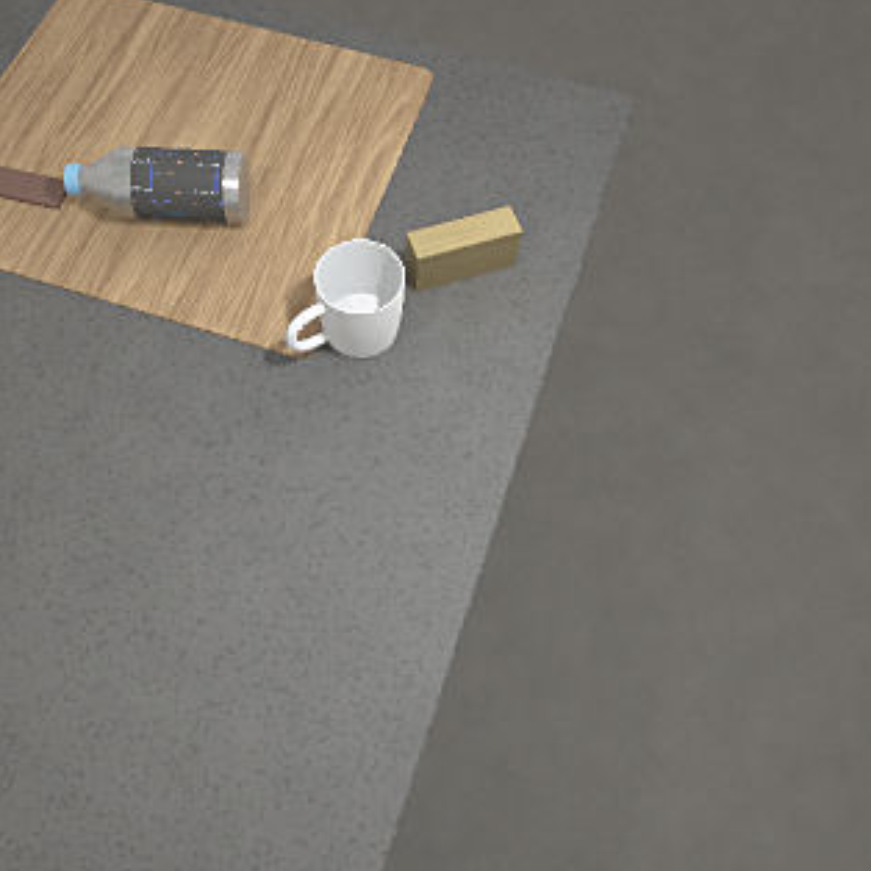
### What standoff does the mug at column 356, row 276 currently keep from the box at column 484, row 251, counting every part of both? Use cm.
2.7 cm

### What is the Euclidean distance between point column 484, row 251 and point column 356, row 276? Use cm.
12.1 cm

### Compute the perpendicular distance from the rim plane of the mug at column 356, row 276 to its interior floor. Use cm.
7.4 cm

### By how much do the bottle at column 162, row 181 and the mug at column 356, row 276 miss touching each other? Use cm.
11.6 cm

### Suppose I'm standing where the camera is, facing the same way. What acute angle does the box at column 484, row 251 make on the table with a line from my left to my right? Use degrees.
20°

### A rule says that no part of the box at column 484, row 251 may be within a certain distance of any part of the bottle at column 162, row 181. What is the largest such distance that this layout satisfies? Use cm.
16.1 cm

